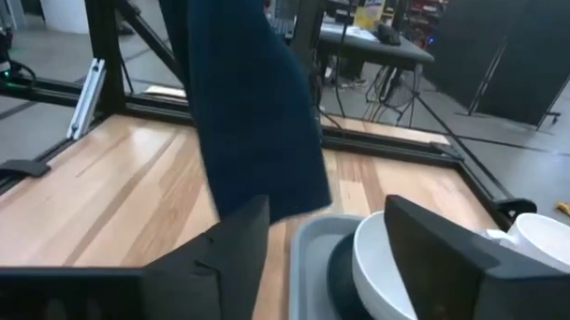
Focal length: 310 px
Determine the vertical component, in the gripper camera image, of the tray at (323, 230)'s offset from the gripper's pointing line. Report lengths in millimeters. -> down by 188 mm
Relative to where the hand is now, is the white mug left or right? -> right
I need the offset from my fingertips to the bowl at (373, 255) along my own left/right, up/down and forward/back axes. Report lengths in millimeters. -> right by 76 mm; down by 180 mm; forward by 195 mm
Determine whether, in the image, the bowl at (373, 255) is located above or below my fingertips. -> below
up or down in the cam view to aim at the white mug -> down
